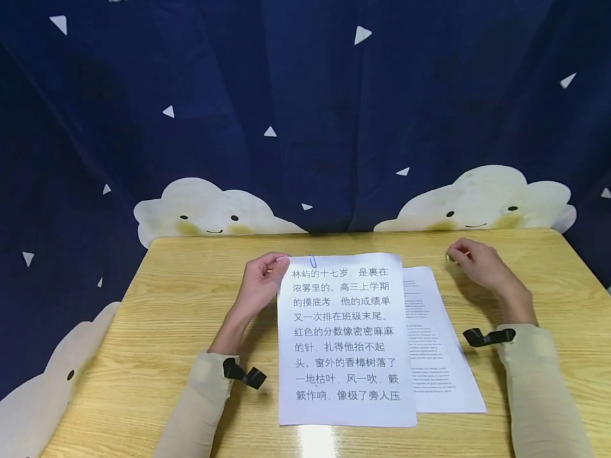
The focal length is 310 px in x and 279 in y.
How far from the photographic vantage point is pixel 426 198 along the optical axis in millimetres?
663

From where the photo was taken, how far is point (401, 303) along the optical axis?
514 mm

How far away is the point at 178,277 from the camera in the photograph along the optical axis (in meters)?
0.704

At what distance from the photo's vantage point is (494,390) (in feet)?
1.665

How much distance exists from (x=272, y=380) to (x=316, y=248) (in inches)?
13.06

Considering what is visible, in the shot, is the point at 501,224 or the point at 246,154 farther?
the point at 501,224

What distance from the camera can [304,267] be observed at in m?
0.537

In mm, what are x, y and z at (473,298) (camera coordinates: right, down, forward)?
(329, 153, 630)

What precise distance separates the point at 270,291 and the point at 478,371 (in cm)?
37.1

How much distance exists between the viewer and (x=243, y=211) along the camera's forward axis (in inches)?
27.95

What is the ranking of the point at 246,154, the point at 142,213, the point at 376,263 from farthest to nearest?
the point at 142,213, the point at 246,154, the point at 376,263

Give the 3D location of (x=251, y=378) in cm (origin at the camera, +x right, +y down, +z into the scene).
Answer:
(-7.9, 24.5, 44.7)

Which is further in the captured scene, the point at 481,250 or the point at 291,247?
the point at 291,247

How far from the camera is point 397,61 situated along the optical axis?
0.438 m

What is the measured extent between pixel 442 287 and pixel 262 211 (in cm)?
42.0

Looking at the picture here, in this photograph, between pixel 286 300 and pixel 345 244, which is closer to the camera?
pixel 286 300

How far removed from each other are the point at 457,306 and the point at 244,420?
0.447 metres

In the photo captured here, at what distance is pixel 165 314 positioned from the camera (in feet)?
2.083

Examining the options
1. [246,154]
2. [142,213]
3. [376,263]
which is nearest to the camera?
[376,263]

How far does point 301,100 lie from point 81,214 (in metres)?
0.448

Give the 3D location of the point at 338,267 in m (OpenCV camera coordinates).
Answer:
(0.055, 0.074, 0.530)

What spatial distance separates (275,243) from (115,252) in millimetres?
357

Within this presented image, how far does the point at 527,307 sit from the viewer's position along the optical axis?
49.8 cm
